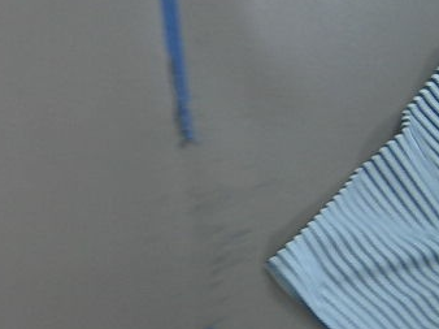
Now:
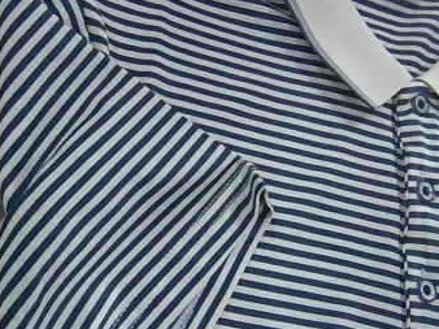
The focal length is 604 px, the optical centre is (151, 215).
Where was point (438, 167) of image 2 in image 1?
out of view
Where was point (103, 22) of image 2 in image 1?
out of view
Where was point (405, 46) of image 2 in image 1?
out of view
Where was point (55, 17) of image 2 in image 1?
out of view
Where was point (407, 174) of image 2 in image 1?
out of view
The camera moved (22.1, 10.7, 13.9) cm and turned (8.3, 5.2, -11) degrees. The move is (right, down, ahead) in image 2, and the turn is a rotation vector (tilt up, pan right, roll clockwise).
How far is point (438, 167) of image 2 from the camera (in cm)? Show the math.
Match in image 1: out of view, so can't triangulate
Depth ≈ 31.4 cm
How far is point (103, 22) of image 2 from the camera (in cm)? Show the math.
Match in image 1: out of view, so can't triangulate
Depth ≈ 27.2 cm
